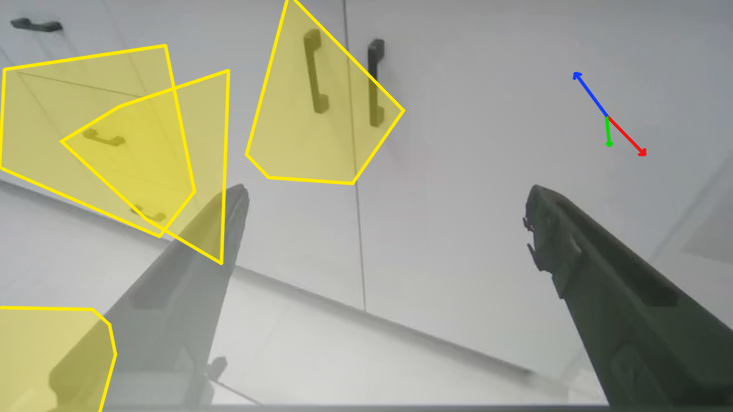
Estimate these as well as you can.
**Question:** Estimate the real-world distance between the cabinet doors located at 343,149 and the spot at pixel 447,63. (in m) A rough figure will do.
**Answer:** Somewhere around 0.19 meters.

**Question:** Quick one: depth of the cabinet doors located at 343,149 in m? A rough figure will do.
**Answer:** 0.52 meters from the camera.

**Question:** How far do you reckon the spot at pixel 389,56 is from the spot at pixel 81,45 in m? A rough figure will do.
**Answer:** Approximately 0.55 meters.

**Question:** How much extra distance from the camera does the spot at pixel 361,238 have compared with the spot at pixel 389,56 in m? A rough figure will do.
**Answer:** by 0.24 meters

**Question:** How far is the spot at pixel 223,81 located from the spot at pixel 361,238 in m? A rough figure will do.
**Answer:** My estimate is 0.32 meters.

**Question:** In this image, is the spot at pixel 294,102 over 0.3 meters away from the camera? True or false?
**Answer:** True

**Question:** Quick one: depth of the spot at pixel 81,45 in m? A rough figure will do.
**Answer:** 0.61 meters from the camera.

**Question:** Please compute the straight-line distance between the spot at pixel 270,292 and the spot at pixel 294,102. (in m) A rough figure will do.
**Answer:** They're about 0.59 meters apart.

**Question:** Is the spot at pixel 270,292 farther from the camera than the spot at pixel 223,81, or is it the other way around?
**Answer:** The spot at pixel 270,292 is deeper.

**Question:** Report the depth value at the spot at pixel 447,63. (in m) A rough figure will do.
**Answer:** Around 0.38 meters.

